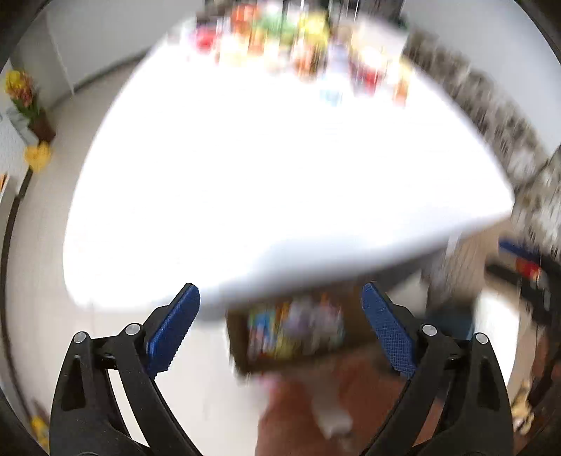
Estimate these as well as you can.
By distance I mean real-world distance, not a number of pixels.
### So how far is pixel x=313, y=120 from pixel x=202, y=214?
190mm or so.

### Length of the straight line joining pixel x=390, y=101 and pixel x=158, y=78?
I get 474mm.

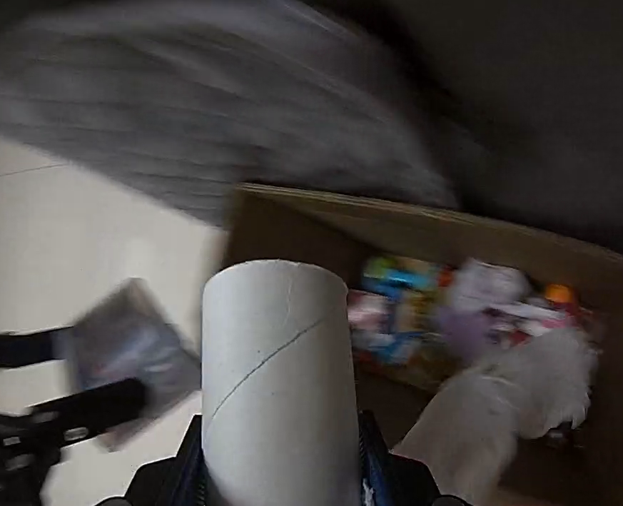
### So how far is pixel x=556, y=180 from pixel x=446, y=77?
101mm or so.

### Length of the straight line joining pixel x=539, y=68 and pixel x=31, y=479?
I get 187mm.

